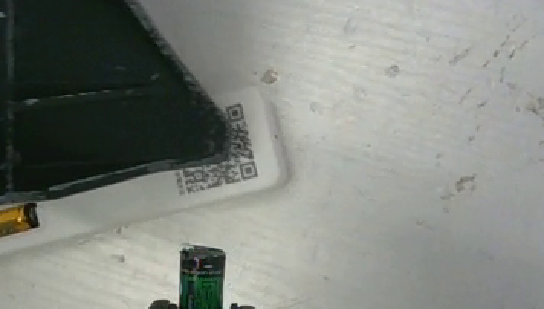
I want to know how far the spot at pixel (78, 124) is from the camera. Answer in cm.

17.1 cm

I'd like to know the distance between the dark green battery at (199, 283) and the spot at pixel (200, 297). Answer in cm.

0.3 cm

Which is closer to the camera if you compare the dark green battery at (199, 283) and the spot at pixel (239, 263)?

the dark green battery at (199, 283)

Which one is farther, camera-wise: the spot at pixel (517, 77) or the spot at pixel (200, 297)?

the spot at pixel (517, 77)

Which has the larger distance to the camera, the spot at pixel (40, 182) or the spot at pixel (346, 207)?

the spot at pixel (346, 207)

